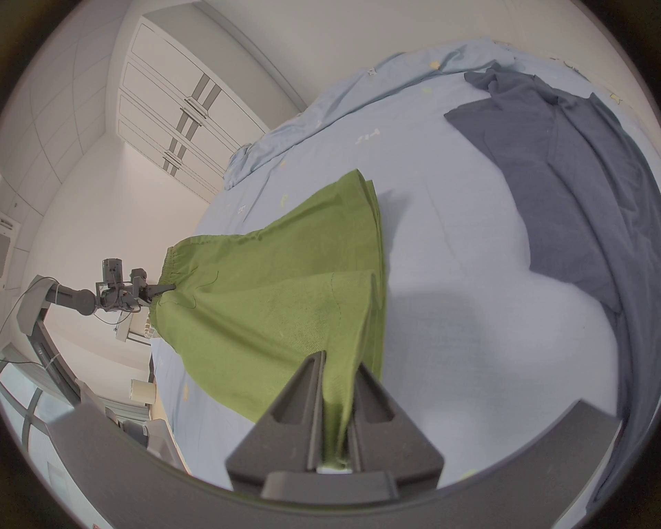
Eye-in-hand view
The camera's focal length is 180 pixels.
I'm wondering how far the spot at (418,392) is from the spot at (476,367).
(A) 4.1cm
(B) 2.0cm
(A)
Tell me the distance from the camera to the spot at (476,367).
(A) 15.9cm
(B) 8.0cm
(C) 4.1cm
(B)
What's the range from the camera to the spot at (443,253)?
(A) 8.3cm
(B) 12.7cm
(B)
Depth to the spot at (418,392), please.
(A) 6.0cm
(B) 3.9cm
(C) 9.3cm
(C)
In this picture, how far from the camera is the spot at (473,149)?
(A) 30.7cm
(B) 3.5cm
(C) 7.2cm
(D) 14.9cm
(D)
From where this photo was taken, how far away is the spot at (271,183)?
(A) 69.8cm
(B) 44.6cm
(B)
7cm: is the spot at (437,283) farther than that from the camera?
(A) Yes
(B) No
(A)
